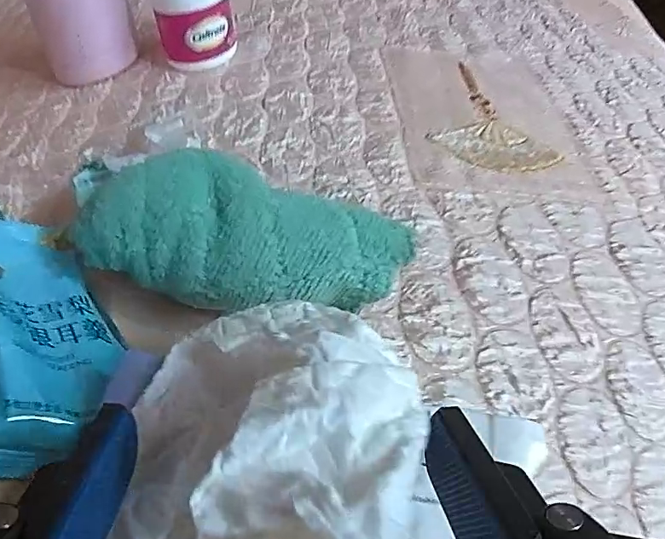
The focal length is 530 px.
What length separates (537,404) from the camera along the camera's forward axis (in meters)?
0.181

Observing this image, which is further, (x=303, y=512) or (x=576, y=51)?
(x=576, y=51)

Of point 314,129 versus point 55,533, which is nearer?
point 55,533

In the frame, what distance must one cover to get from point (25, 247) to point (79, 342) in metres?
0.058

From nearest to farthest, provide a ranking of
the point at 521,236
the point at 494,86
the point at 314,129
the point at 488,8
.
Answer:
1. the point at 521,236
2. the point at 314,129
3. the point at 494,86
4. the point at 488,8

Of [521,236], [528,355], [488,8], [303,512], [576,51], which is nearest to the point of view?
[303,512]

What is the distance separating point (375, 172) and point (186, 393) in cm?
16.1

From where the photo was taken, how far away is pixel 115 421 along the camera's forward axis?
0.335ft

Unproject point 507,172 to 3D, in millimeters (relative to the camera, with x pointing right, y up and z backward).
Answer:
(90, 49, -254)

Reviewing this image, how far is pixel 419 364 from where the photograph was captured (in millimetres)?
193

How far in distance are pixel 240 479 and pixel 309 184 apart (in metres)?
0.170

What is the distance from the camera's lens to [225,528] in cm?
10.2

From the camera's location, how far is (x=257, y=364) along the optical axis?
0.123 meters

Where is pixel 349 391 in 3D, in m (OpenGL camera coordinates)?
(0.004, -0.027, -0.112)

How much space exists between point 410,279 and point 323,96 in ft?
0.446

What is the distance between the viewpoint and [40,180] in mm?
259

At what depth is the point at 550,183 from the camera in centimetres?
25.0

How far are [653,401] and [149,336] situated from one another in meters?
0.206

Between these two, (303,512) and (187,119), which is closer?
(303,512)

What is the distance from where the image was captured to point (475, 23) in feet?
1.149

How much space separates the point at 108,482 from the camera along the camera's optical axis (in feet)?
0.297

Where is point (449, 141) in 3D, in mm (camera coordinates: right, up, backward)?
(63, 67, -268)

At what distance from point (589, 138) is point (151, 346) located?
257mm
